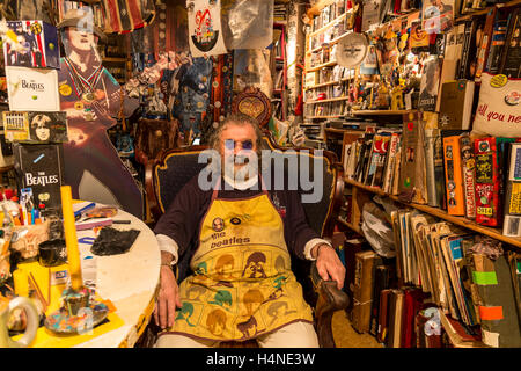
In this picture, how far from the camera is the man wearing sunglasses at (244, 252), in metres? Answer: Approximately 1.498 metres.
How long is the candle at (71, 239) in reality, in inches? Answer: Approximately 8.4 inches.
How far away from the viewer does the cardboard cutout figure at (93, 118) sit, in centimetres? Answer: Approximately 223.0 centimetres.
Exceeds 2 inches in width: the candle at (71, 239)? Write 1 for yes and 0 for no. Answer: 0
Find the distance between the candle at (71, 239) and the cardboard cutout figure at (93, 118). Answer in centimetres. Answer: Approximately 152.3 centimetres.
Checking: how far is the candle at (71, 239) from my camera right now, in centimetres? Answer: Approximately 86.3 centimetres.
